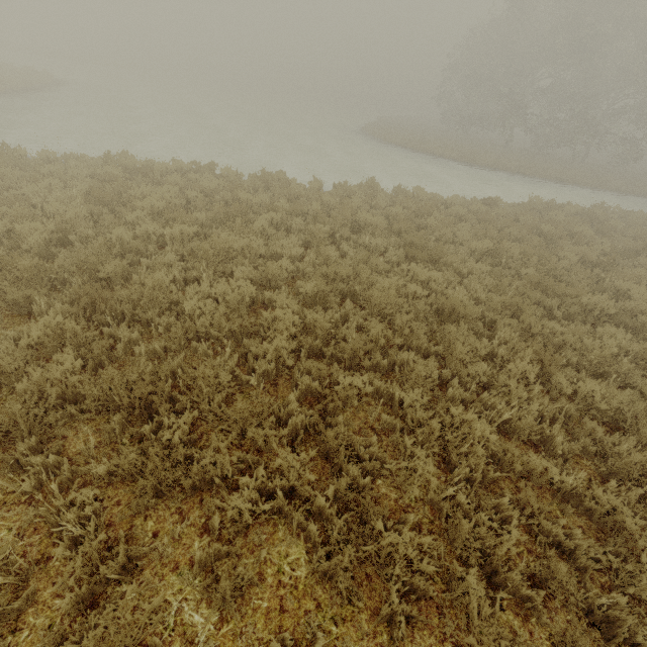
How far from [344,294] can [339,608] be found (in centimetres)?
502

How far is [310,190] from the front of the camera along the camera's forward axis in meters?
11.5

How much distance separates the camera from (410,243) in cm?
864

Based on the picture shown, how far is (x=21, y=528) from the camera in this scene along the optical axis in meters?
2.92

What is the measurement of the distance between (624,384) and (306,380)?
5654mm

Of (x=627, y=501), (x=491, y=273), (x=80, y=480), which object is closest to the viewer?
(x=80, y=480)

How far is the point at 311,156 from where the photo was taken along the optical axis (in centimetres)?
2008

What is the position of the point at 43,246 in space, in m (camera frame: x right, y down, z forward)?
(-5.33, -1.47, 6.17)

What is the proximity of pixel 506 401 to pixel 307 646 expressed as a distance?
3.88 metres

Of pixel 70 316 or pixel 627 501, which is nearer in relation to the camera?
pixel 627 501

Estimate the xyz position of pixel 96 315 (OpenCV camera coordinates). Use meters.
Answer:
(-3.36, -0.11, 4.79)

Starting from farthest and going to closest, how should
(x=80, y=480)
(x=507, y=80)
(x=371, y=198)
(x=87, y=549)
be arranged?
(x=507, y=80) → (x=371, y=198) → (x=80, y=480) → (x=87, y=549)

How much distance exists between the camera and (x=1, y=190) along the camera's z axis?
26.2 ft

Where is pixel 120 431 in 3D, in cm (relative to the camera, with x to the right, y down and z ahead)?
(-232, 123, 370)

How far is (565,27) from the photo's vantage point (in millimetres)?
24766

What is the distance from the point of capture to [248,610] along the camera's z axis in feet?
8.86

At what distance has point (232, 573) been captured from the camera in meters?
2.88

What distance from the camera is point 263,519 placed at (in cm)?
326

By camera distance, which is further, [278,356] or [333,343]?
[333,343]

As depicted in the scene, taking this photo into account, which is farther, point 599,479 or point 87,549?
point 599,479

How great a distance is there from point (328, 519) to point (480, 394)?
320 cm

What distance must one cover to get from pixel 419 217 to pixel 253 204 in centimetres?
525
